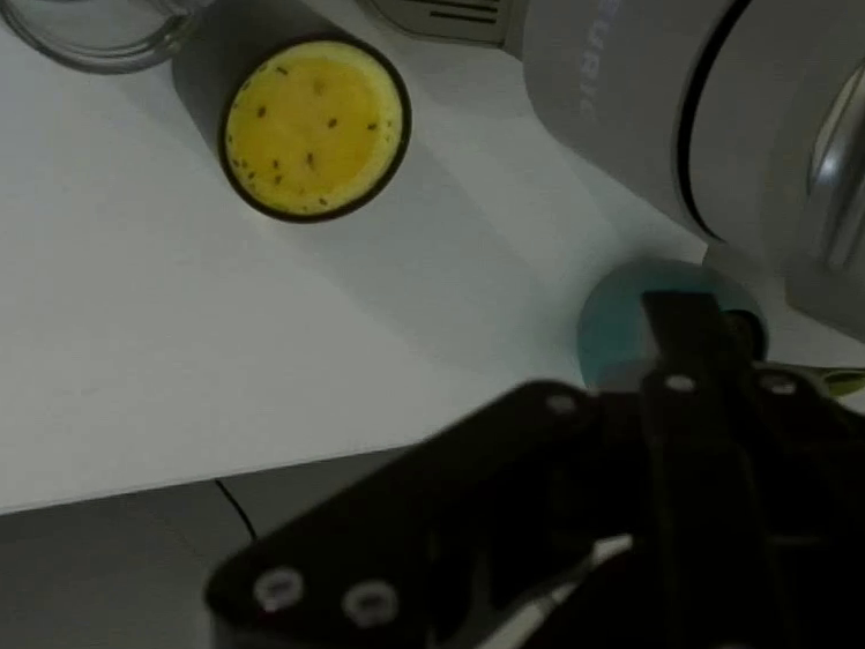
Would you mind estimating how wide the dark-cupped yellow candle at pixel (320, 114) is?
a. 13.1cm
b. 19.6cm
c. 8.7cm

c. 8.7cm

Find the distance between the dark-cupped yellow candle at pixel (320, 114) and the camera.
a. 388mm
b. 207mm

a. 388mm

